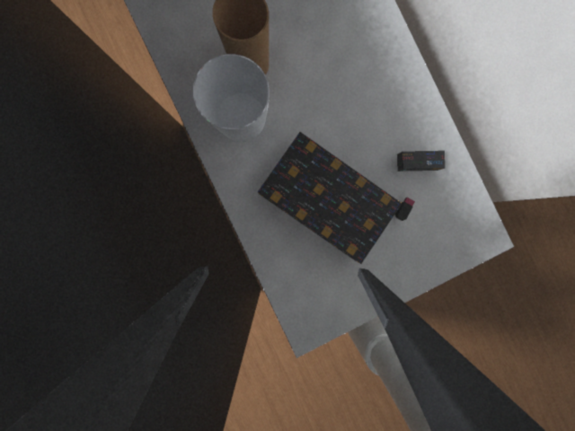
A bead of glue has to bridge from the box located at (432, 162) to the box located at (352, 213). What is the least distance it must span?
2.6 inches.

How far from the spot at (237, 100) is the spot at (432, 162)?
17.3 inches.

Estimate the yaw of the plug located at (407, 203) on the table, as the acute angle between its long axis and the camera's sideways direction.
61 degrees.

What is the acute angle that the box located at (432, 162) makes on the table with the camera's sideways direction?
2 degrees.

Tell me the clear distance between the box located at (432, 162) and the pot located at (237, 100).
11.5 inches.

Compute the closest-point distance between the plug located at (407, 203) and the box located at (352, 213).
0.5 inches.

